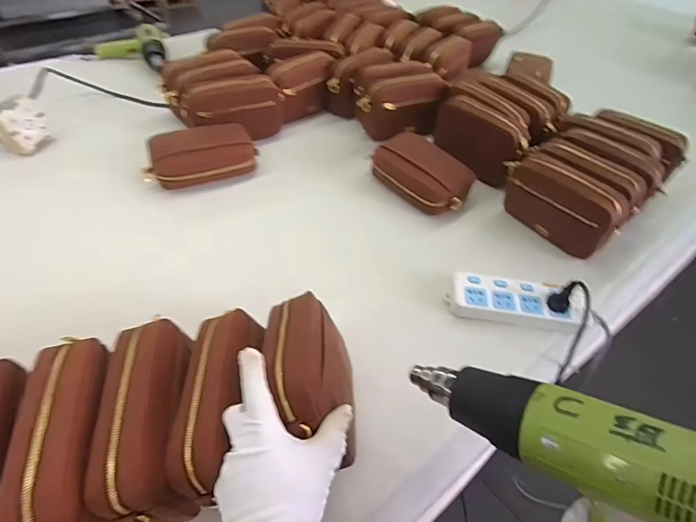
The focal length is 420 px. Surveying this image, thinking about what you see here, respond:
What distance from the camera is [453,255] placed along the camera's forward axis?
0.793 m

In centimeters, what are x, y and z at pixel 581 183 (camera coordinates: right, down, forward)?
(37.4, -12.3, 67.9)

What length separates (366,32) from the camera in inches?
40.13

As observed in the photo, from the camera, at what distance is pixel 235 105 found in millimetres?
842

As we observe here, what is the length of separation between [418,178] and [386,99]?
9.43 inches

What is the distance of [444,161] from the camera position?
79.1 cm

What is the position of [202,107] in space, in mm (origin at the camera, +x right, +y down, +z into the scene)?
(-281, -298, 823)

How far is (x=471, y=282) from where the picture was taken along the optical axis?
0.645 metres

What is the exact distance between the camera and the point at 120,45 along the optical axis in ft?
3.714

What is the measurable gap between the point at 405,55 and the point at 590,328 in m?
0.736

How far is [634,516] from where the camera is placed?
11.61 inches

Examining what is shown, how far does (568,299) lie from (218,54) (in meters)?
0.826

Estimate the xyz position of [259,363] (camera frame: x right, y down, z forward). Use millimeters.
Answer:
(-79, 92, 380)

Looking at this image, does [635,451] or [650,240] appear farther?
[650,240]

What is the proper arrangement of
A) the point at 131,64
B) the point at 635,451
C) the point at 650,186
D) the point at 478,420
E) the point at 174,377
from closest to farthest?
the point at 635,451 → the point at 478,420 → the point at 174,377 → the point at 650,186 → the point at 131,64

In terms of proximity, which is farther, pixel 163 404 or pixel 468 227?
pixel 468 227

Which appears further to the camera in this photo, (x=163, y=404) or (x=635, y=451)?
(x=163, y=404)

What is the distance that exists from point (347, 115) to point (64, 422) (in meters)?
0.814

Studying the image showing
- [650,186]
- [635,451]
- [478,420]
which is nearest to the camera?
[635,451]

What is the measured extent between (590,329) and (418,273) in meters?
0.281

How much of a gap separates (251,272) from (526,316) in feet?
1.475

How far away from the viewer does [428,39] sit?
98.4cm

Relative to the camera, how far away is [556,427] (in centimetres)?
32.3
